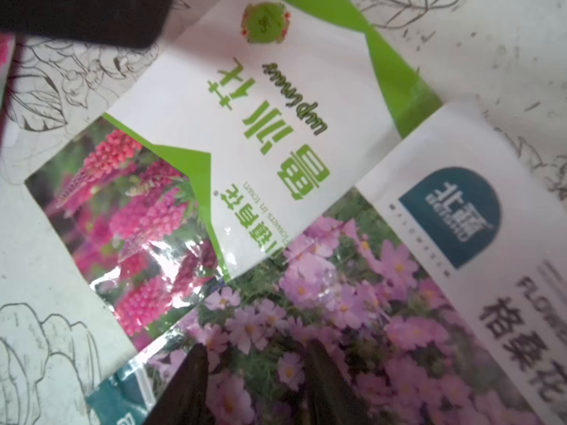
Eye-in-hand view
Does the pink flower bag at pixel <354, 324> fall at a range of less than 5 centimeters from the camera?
No
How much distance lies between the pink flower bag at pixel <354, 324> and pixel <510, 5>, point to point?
13.1 centimeters
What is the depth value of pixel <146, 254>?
10.0 centimeters
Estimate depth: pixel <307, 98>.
10.8 centimeters
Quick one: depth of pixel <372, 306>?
9.4 centimeters
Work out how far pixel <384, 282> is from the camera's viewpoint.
9.5 centimeters
